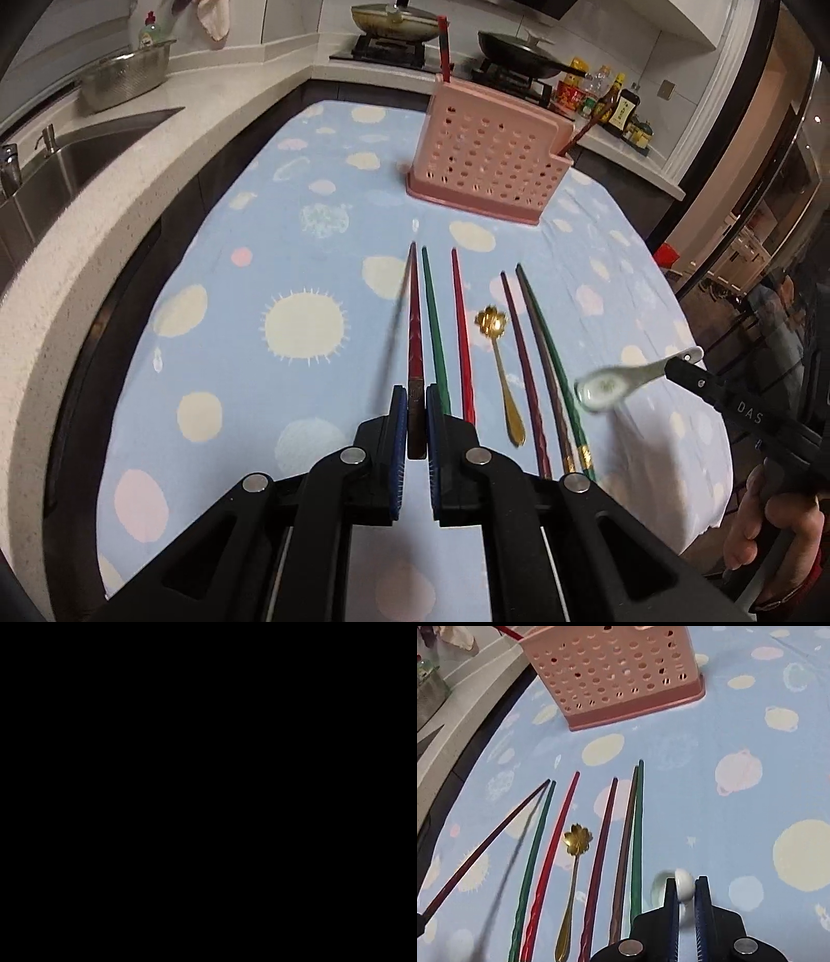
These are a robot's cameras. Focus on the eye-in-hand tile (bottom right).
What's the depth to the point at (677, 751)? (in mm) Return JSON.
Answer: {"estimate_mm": 285}
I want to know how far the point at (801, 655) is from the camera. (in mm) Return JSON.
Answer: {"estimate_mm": 318}
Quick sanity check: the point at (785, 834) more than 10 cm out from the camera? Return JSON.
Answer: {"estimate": true}
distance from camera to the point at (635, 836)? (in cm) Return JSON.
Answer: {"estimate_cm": 24}
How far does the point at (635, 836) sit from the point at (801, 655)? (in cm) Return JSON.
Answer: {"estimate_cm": 32}
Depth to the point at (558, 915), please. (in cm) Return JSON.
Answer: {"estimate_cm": 23}
